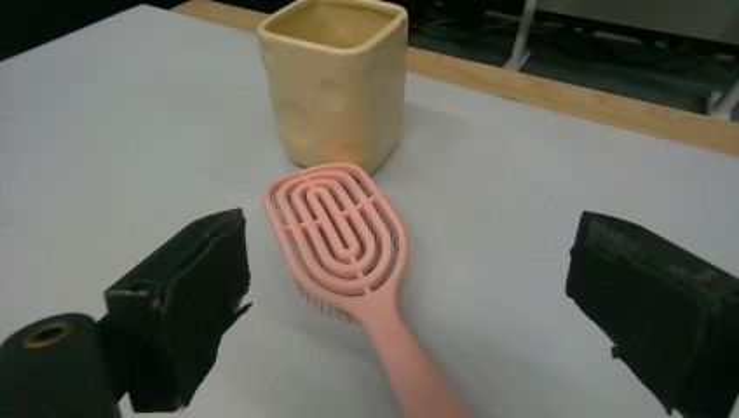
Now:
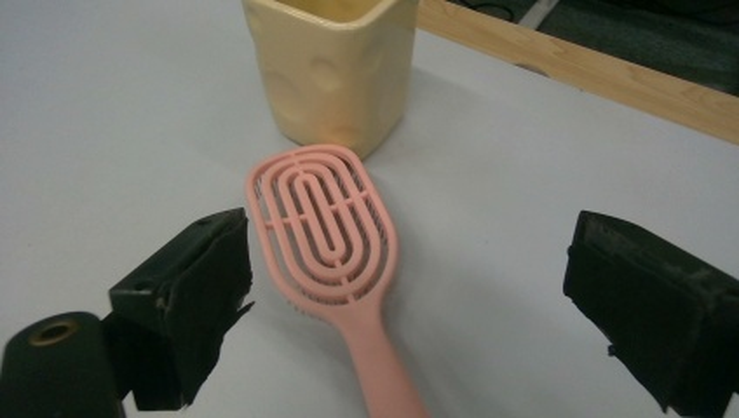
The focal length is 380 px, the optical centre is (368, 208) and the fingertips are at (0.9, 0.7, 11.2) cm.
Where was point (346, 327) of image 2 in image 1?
[364, 315]
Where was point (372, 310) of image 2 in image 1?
[388, 300]
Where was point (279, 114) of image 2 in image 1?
[289, 140]
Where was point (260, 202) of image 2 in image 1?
[278, 211]
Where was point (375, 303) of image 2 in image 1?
[390, 294]
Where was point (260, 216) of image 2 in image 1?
[278, 222]
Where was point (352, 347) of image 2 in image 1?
[373, 333]
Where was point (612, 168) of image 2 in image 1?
[595, 174]
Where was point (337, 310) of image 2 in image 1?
[354, 301]
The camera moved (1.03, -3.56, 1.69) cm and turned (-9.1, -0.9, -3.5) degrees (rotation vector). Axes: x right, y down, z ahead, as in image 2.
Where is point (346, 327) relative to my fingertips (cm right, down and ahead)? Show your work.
In image 1: (364, 315)
Lens distortion: small
Without the rotation = (364, 315) rotated by (9.1, 0.9, 3.5) degrees = (365, 252)
Shift in y = 252 - 327 = -75 px
Pixels from centre = 252 - 208 = 44 px
Depth = (focal length * move down - pixels from centre * move ahead) / shift = (380 * (-3.56) - 44 * 1.69) / (-75) = (-1352.8 - 74.36) / (-75) = -1427.16 / (-75) = 19.0 cm
Right of the camera = (x - centre x) * depth / focal length = (346 - 368) * 19.0 / 380 = -1.1 cm
Down from the camera = (y - centre y) * depth / focal length = (327 - 208) * 19.0 / 380 = 6.0 cm
From the fingertips = (right, down, depth) - fingertips = (-1.1, 6.0, 19.0) - (0.9, 0.7, 11.2) = (-2.0, 5.3, 7.8) cm
Between the fingers? no
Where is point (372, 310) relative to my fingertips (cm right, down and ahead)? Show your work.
In image 1: (388, 300)
Lens distortion: small
Without the rotation = (388, 300) rotated by (9.1, 0.9, 3.5) degrees = (390, 239)
Shift in y = 239 - 310 = -71 px
Pixels from centre = 239 - 208 = 31 px
Depth = (focal length * move down - pixels from centre * move ahead) / shift = (380 * (-3.56) - 31 * 1.69) / (-71) = (-1352.8 - 52.39) / (-71) = -1405.19 / (-71) = 19.8 cm
Right of the camera = (x - centre x) * depth / focal length = (372 - 368) * 19.8 / 380 = 0.2 cm
Down from the camera = (y - centre y) * depth / focal length = (310 - 208) * 19.8 / 380 = 5.3 cm
From the fingertips = (right, down, depth) - fingertips = (0.2, 5.3, 19.8) - (0.9, 0.7, 11.2) = (-0.7, 4.6, 8.6) cm
Between the fingers? no
